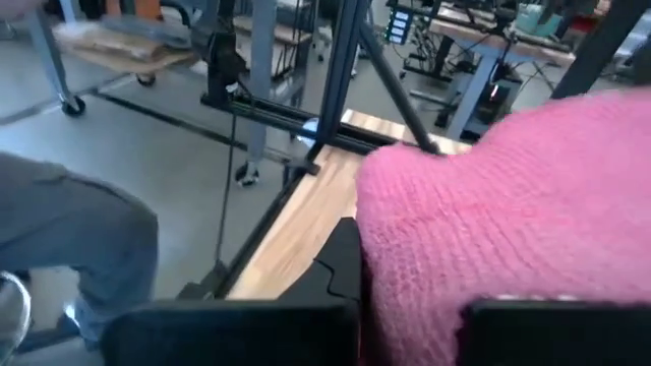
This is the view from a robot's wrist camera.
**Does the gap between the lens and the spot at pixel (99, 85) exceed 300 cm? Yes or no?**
no

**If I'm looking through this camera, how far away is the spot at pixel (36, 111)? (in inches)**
about 72.5 in

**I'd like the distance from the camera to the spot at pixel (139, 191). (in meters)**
about 1.507 m

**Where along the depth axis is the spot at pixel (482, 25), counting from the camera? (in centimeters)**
about 182.3 cm

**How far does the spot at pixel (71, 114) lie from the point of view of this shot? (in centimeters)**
about 187.9 cm

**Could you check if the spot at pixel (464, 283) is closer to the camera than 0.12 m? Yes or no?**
yes

